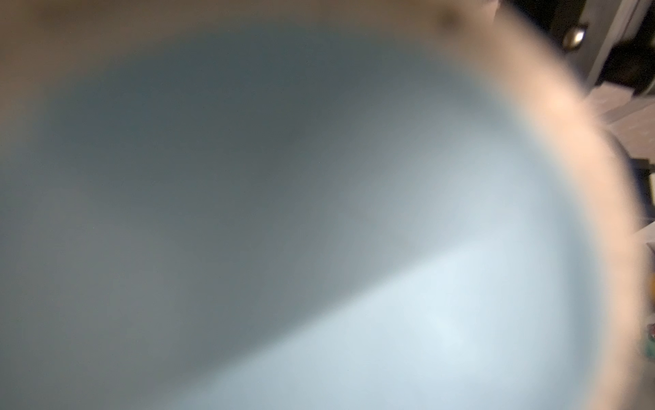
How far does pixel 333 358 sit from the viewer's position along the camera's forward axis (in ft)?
0.234

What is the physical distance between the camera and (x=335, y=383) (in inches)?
2.46

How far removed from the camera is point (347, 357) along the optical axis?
6.8 cm
